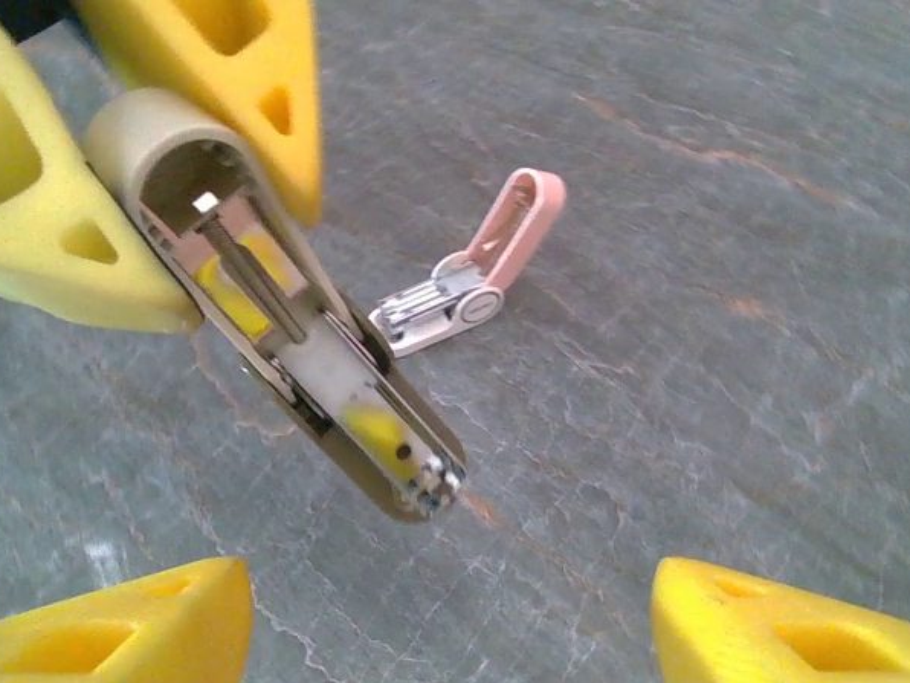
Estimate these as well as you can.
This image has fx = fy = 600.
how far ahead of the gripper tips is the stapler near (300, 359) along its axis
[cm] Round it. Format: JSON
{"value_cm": 4}
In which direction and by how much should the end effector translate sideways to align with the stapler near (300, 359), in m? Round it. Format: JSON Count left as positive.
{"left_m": 0.03}
